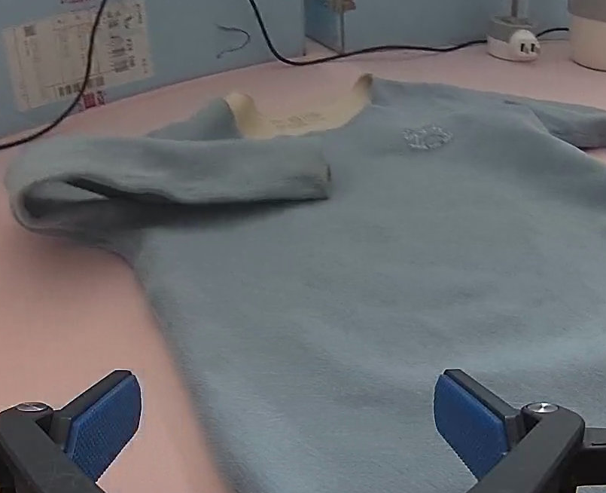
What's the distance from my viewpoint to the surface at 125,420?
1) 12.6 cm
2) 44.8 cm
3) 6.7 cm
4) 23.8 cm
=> 1) 12.6 cm
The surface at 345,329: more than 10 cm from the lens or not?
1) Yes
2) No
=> 1) Yes
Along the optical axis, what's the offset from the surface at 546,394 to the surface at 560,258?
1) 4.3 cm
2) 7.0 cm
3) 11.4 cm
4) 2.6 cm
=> 2) 7.0 cm
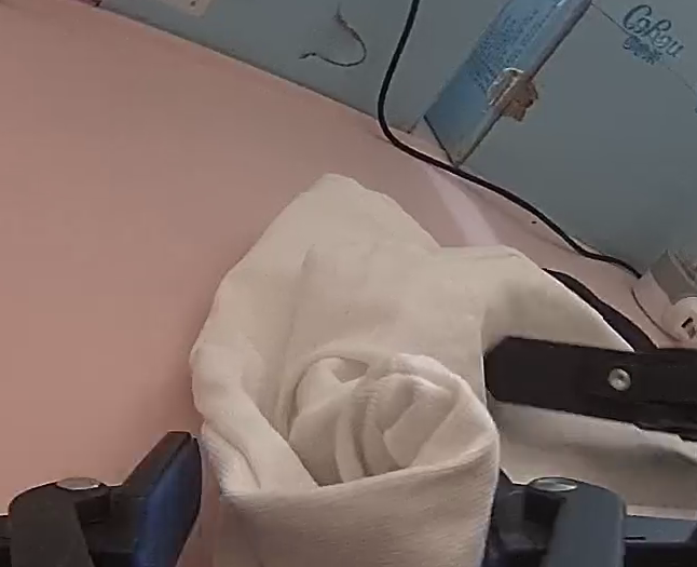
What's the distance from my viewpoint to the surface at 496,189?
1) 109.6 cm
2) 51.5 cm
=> 2) 51.5 cm
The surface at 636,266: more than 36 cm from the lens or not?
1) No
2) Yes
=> 2) Yes
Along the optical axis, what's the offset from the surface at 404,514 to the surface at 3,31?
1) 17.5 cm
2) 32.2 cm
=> 1) 17.5 cm
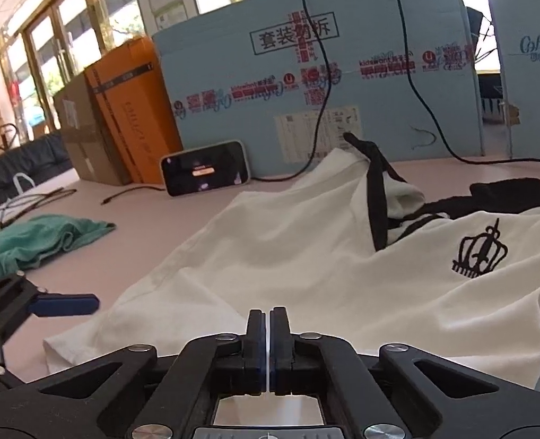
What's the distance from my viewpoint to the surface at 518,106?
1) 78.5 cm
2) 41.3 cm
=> 2) 41.3 cm
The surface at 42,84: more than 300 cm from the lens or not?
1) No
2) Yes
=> 2) Yes
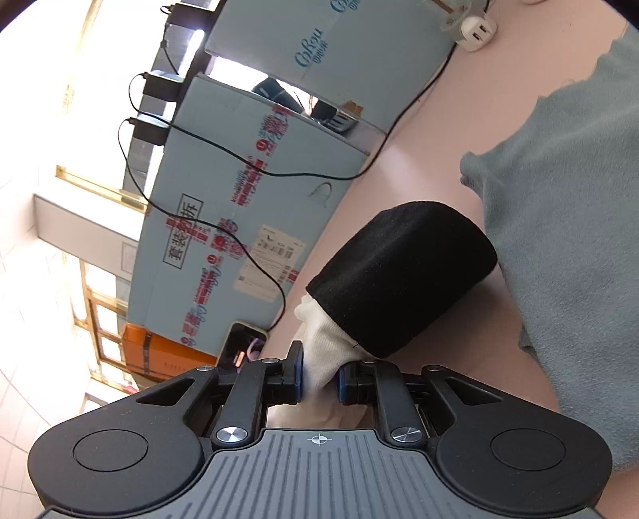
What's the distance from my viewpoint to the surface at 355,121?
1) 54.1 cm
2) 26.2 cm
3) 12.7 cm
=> 1) 54.1 cm
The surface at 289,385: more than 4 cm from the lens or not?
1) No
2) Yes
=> 2) Yes
